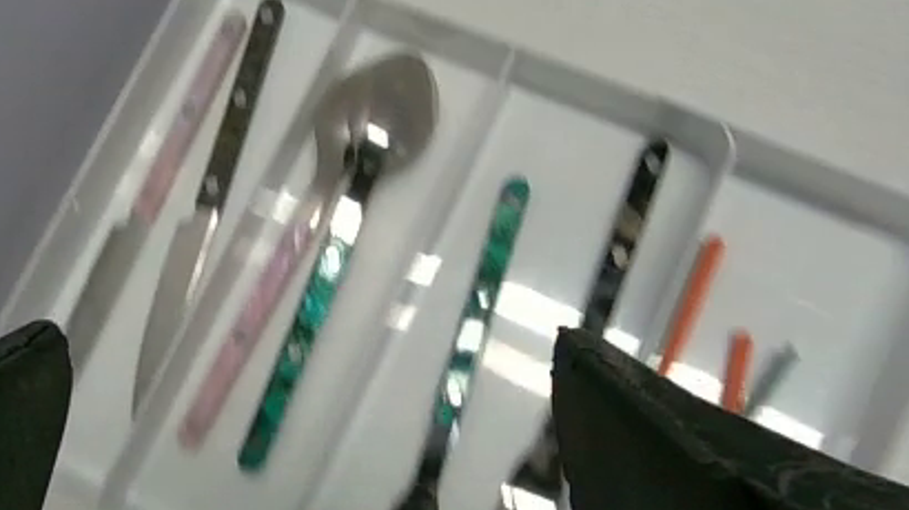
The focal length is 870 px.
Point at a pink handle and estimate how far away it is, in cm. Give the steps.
Pixel: (218, 58)
Opposite edges: (140, 220), (239, 14)
Size in pixels = √((239 - 140)² + (220 - 14)²) = 229 px
Physical size ≈ 11.6 cm
Distance = focal length × physical size / size in pixels = 870 × 11.6 / 229 = 44.1 cm
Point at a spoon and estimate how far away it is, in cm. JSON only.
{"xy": [378, 116], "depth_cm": 42.2}
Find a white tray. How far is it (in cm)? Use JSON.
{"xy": [845, 269], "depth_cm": 37.2}
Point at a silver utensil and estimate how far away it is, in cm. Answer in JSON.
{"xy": [185, 264], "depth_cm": 42.1}
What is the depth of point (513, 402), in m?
0.382
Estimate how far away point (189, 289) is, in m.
0.417
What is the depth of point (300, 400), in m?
0.397
